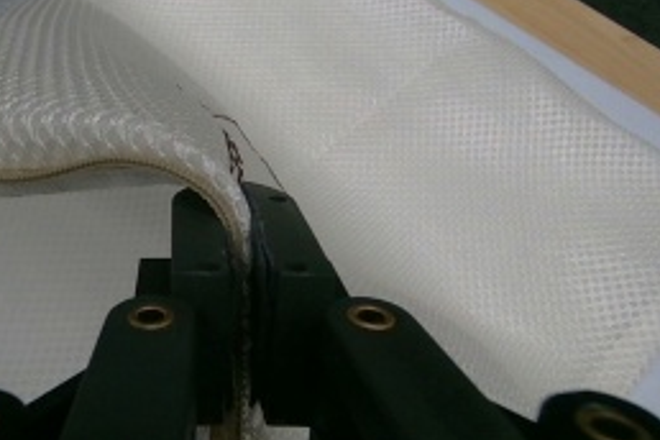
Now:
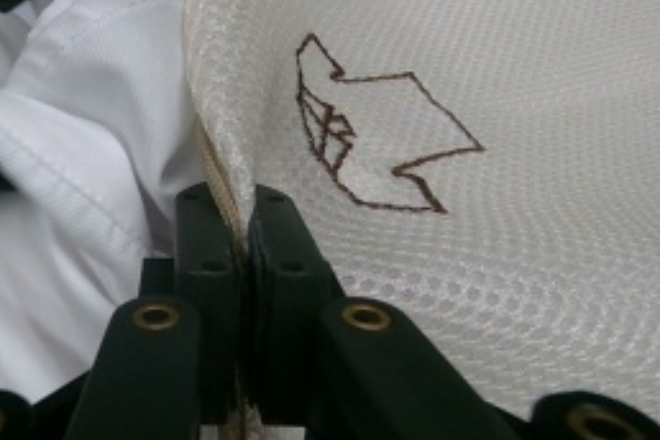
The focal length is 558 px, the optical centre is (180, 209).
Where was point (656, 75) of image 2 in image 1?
[500, 126]
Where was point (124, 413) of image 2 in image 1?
on the gripper
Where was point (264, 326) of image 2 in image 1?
on the gripper
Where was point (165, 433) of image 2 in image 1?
on the gripper
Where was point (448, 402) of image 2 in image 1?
on the gripper
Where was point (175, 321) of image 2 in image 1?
on the gripper
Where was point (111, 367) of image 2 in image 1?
on the gripper
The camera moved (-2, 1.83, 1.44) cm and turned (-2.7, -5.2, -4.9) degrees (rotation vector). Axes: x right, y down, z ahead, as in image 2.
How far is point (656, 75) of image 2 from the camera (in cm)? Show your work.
Same point in image 1: (500, 126)
Lens distortion: small
Corrected for the turn = (500, 126) rotated by (2.7, 5.2, 4.9) degrees = (582, 125)
Shift in x = 582 - 656 = -74 px
Pixels from centre = 582 - 180 = 402 px
Depth = (focal length * move right - pixels from centre * move ahead) / shift = (558 * (-2) - 402 * 1.44) / (-74) = (-1116 - 578.88) / (-74) = -1694.88 / (-74) = 22.9 cm
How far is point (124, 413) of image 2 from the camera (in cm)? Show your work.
Same point in image 1: it moves with the camera, so can't triangulate
Depth ≈ 5.3 cm
